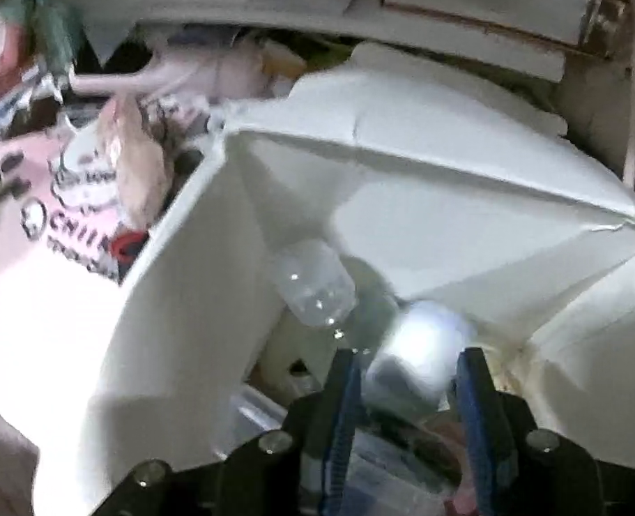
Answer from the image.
| the point at (594, 220) camera distance (m) | 0.11 |
| nearest pick (the point at (630, 478), the point at (154, 57)) | point at (630, 478) |
| the point at (154, 57) to the point at (594, 220) dist (m) | 0.35 |
